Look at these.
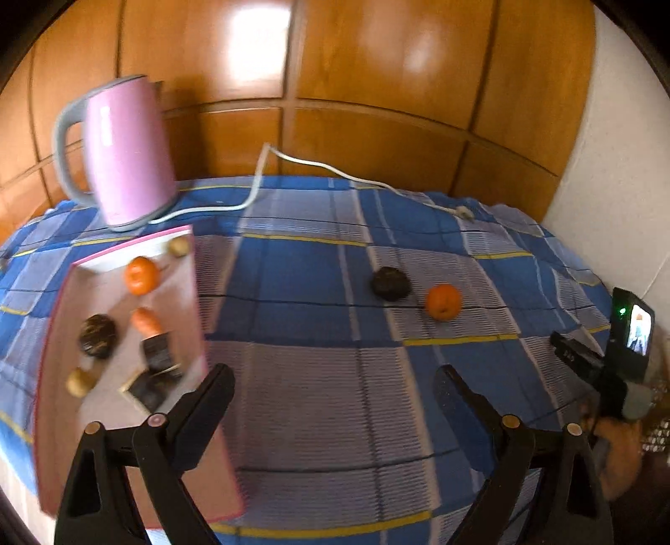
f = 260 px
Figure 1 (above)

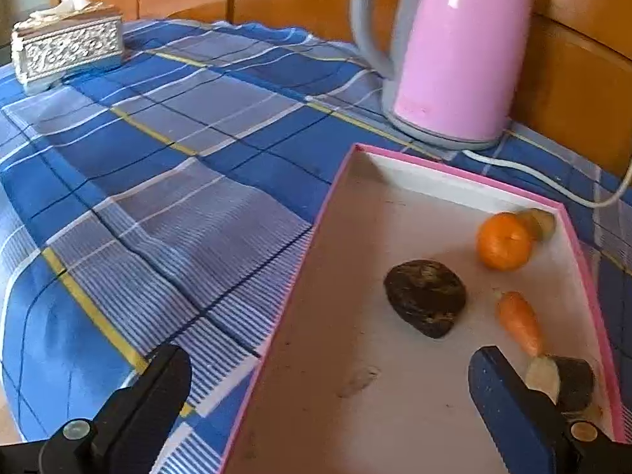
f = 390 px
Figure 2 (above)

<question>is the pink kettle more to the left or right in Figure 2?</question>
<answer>Right</answer>
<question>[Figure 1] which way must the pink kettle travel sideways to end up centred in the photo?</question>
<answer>Right</answer>
